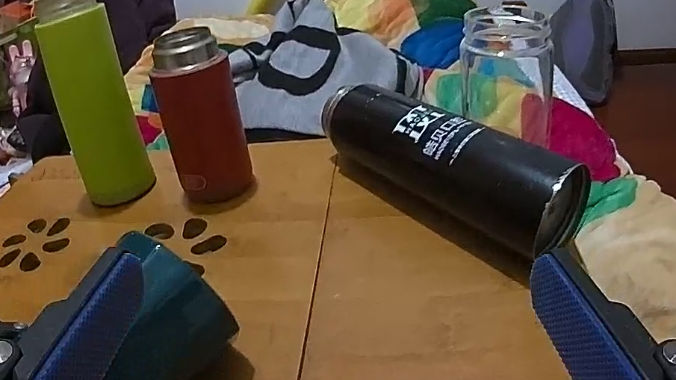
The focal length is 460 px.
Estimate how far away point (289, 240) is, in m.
0.30
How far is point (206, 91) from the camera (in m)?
0.31
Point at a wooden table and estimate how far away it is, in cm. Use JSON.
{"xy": [419, 377], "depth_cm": 19.2}
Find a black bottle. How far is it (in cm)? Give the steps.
Location: (456, 164)
Edges: (434, 207), (471, 120)
Apparent size = sqrt((471 - 434)**2 + (207 - 120)**2) = 95 px
Physical size ~ 5.8 cm
Depth = focal length * physical size / apparent size = 460 * 5.8 / 95 = 28.1 cm
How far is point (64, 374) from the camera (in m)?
0.07
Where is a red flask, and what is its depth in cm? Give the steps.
Location: (204, 127)
Edges: (162, 124), (238, 107)
Apparent size = sqrt((238 - 162)**2 + (124 - 107)**2) = 78 px
Physical size ~ 5.8 cm
Depth = focal length * physical size / apparent size = 460 * 5.8 / 78 = 34.2 cm
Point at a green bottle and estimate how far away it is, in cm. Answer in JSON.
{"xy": [94, 104], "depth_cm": 32.7}
